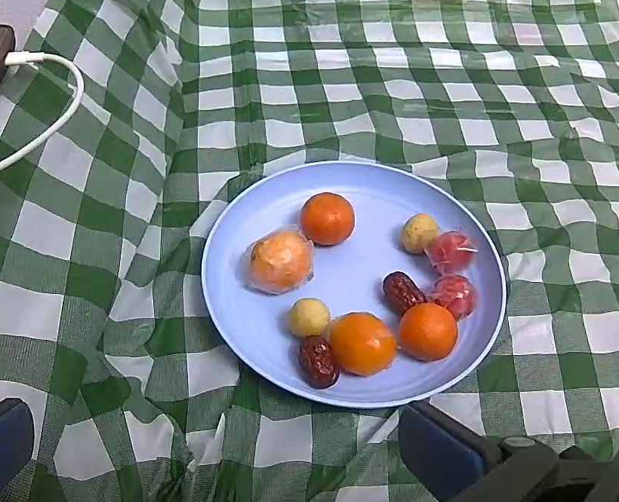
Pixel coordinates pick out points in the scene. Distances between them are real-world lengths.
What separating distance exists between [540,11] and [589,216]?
320 mm

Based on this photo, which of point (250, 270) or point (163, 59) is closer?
point (250, 270)

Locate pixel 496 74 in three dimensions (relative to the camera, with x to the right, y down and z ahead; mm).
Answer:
(205, -188, 560)

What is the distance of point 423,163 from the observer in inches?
17.96

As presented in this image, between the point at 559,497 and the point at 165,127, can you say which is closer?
the point at 559,497

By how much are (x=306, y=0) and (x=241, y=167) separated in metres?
0.27

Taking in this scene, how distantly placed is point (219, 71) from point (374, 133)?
17.7cm

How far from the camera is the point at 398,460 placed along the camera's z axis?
0.30 meters

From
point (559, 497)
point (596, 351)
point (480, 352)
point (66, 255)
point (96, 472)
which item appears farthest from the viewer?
point (596, 351)

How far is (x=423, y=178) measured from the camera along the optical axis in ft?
1.49

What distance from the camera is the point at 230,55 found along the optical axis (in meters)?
0.56

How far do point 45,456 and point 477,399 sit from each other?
0.25 meters

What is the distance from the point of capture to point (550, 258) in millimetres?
403

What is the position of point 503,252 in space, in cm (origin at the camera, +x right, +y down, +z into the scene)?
(14.8, 0.0, 40.8)

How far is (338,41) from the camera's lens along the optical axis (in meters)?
0.59

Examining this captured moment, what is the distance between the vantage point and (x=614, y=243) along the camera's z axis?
1.368 ft

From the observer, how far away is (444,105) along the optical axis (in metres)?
0.52

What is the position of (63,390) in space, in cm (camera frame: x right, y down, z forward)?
(-10.5, 6.1, 22.1)

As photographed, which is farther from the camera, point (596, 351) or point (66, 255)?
point (596, 351)

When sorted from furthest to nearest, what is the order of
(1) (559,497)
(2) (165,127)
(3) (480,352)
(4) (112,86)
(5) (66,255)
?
1. (2) (165,127)
2. (4) (112,86)
3. (3) (480,352)
4. (5) (66,255)
5. (1) (559,497)

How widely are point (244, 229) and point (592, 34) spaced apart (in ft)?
1.71

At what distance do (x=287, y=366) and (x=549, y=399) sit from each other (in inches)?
6.78

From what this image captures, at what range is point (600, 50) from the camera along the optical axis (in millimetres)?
591
